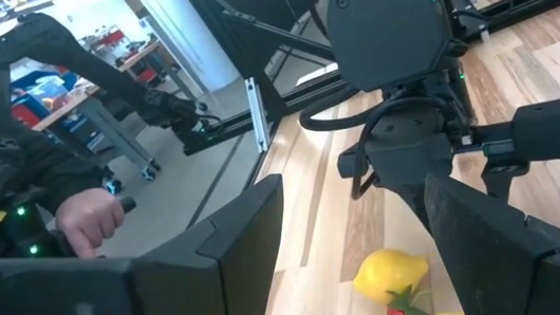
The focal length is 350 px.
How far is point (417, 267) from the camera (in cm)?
28.1
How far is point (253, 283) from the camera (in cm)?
7.5
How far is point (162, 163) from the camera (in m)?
3.577
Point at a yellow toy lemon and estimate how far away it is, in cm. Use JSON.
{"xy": [392, 271], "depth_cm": 27.7}
